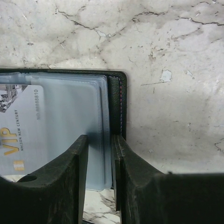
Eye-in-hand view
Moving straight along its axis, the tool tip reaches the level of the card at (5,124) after 0.5 inches.
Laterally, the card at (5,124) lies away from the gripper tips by 2.9 inches to the left.
